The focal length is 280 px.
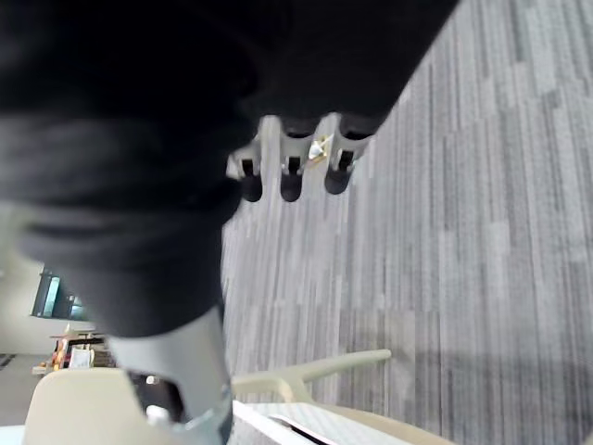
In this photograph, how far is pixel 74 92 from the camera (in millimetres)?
39

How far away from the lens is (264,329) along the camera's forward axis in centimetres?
125.4

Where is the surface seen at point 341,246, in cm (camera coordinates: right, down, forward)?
(18.2, 4.6, 99.5)

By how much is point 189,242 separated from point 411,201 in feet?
2.772

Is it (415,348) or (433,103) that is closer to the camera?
(415,348)

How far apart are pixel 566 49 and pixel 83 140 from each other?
3.002ft

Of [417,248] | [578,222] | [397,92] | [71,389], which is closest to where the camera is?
[397,92]

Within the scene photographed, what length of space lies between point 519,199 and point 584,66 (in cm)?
29.8

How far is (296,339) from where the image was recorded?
106.4cm

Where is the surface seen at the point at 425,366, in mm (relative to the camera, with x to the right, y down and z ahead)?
(323, 320, 669)

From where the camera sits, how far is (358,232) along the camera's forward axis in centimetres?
94.8

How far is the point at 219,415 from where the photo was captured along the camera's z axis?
9.3 cm

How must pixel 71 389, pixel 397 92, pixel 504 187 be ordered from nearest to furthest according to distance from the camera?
pixel 397 92 < pixel 71 389 < pixel 504 187

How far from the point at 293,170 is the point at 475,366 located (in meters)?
0.664

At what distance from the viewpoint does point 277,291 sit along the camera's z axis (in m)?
1.247

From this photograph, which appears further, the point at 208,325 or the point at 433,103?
the point at 433,103

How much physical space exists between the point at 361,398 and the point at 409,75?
896mm

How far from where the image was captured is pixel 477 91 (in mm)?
732

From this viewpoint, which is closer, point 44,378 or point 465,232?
point 44,378

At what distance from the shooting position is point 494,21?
735 millimetres

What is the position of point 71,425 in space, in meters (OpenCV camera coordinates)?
(-0.276, 0.243, 0.344)

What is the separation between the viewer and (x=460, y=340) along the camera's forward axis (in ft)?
2.038
